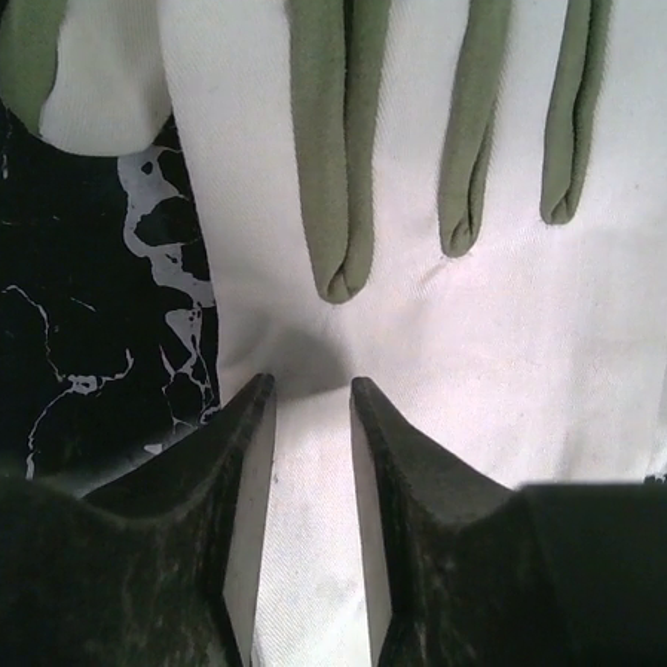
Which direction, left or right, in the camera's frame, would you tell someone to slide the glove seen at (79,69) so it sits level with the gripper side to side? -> Right
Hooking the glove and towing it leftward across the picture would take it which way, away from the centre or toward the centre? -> Away from the centre
